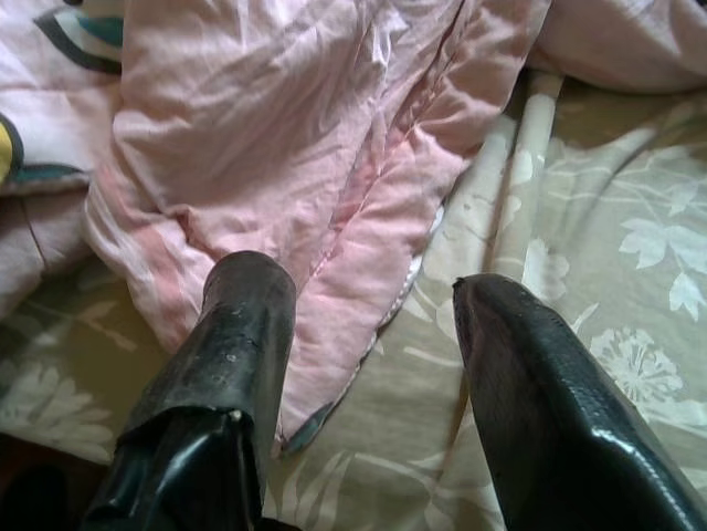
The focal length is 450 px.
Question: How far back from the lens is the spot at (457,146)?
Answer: 11 in

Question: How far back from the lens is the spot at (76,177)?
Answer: 8 in

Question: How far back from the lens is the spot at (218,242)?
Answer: 9 in

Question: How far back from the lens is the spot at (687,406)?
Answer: 11 in

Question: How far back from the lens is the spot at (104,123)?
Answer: 9 in

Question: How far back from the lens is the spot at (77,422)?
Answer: 10 in

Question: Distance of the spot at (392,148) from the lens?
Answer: 11 in

